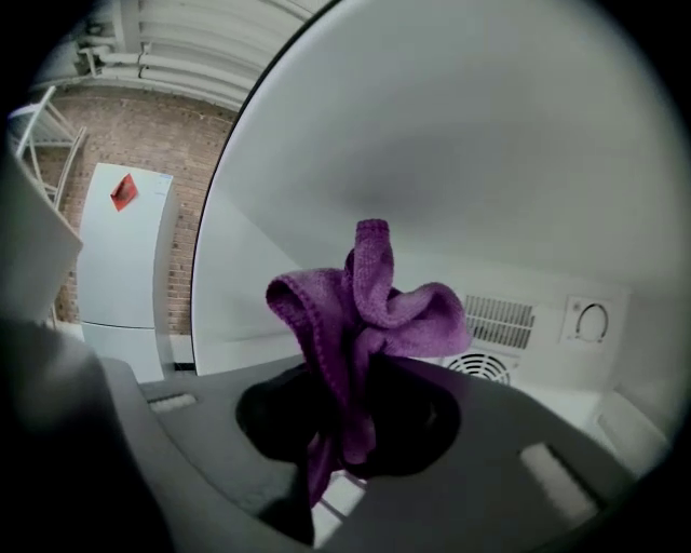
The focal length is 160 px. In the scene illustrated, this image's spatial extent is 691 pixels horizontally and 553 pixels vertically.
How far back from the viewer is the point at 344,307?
9.1cm

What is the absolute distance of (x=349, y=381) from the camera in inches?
3.14

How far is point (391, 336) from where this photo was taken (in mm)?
90

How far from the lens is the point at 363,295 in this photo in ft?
0.277

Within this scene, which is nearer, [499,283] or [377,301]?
[377,301]

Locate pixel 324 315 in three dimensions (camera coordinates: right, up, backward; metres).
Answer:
(-0.012, -0.021, -0.078)

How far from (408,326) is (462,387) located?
47 mm

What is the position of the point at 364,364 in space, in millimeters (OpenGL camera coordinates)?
(8, -50, -81)

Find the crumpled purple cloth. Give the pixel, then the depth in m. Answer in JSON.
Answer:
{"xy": [363, 314], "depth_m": 0.085}

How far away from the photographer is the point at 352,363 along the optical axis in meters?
0.083

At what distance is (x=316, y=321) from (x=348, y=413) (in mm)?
58

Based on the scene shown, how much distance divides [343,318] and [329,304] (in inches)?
0.48

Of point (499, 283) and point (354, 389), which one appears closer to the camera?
point (354, 389)

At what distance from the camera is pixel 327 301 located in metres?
0.084

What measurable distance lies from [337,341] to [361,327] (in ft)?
0.053

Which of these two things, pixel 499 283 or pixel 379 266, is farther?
pixel 499 283

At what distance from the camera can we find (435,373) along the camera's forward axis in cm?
6.2

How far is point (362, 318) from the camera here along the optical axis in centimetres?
8.8
